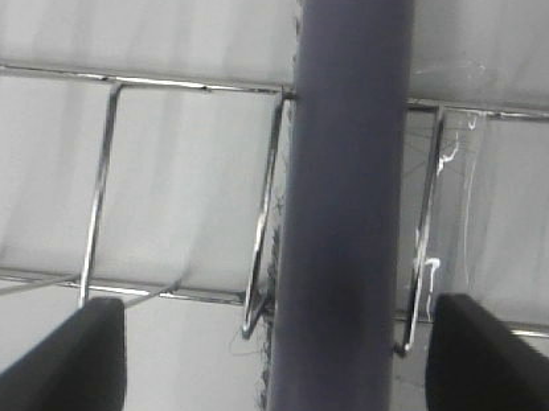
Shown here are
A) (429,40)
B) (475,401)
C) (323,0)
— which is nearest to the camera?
(475,401)

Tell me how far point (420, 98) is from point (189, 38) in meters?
0.090

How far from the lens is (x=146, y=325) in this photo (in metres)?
0.258

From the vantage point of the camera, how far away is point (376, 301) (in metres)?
0.153

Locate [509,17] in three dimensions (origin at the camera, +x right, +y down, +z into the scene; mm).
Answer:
(87, -69, 241)

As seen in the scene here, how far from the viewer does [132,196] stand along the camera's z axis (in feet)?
0.839

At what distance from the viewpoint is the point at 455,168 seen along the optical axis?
24.5 centimetres

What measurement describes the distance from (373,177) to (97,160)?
0.450 feet

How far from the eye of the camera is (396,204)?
0.524ft

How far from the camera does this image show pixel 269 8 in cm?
24.8

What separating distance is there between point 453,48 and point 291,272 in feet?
0.428

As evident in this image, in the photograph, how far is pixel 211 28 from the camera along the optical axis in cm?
25.0

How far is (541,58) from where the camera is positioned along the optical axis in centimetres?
24.1

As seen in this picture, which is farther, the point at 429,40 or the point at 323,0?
the point at 429,40

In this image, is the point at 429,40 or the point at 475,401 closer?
the point at 475,401

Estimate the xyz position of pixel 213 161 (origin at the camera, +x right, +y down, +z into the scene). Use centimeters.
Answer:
(-2.3, -1.7, 25.3)

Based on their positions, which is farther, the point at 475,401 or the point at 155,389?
the point at 155,389

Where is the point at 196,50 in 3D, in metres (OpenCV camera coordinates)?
(-0.030, -0.059, 0.250)

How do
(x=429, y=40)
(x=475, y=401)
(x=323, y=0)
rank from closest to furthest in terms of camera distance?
(x=475, y=401) < (x=323, y=0) < (x=429, y=40)

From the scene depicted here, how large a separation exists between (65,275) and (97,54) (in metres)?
0.086

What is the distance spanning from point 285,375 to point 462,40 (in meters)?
0.150

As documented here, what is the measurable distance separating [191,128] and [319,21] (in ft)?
0.335

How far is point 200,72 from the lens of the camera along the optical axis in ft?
0.823
